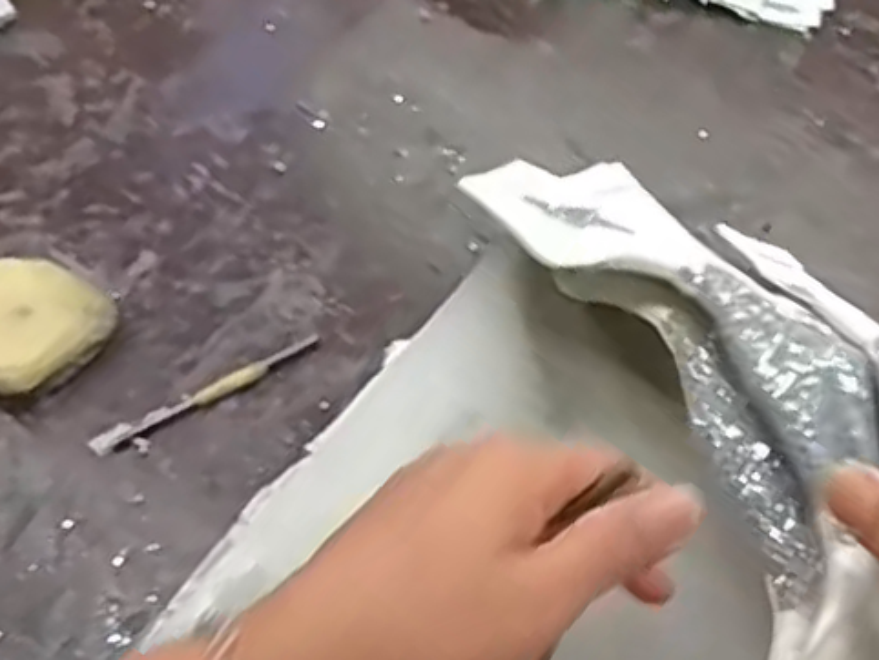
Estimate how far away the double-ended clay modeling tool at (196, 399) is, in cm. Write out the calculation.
Edges: (90, 450), (318, 339)
Actual size parallel to the image plane ≈ 11.1 cm
Apparent size = √((318 - 90)² + (450 - 339)²) = 254 px
Focal length ≈ 1110 px
Depth = focal length × actual size / apparent size = 1110 × 11.1 / 254 = 48.5 cm
